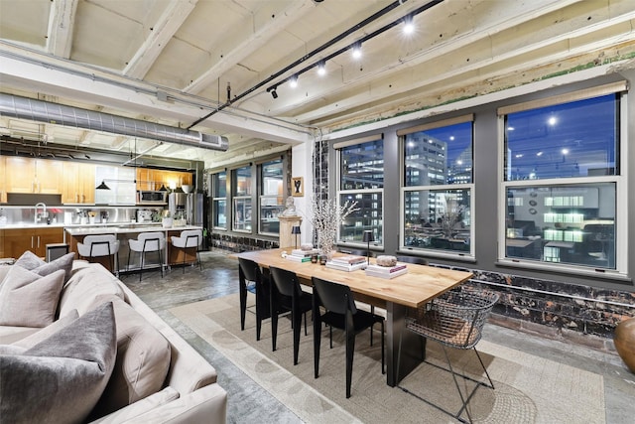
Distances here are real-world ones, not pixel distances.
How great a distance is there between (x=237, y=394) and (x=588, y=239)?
3700 mm

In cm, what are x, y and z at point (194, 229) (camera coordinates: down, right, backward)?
(41, -283, -653)

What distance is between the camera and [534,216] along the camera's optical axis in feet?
10.8

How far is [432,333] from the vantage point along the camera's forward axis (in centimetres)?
203

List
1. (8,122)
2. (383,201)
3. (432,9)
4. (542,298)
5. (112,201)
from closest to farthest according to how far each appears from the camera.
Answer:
(432,9)
(542,298)
(383,201)
(8,122)
(112,201)

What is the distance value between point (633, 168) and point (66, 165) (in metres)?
10.2

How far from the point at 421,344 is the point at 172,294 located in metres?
3.81

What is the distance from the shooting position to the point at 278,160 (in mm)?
6562

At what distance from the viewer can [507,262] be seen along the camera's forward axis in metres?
3.34

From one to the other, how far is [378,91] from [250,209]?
4678 millimetres

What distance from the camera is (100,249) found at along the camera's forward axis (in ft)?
16.3

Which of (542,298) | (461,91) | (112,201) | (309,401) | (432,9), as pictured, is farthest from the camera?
(112,201)

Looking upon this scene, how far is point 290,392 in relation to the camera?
7.01 feet

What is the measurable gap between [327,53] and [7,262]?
163 inches

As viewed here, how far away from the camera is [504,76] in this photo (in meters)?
3.33

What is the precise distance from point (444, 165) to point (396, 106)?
3.81 feet

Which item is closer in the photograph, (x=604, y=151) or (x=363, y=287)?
(x=363, y=287)

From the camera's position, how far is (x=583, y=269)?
2.91 metres

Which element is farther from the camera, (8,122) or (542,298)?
(8,122)

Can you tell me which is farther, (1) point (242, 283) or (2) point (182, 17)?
(1) point (242, 283)

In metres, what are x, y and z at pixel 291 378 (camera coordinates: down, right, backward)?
(1.36, -0.21, -2.30)

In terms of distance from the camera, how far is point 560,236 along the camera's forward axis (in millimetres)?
3119

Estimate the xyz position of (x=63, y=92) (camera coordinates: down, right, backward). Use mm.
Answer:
(-1347, -2879, -3203)
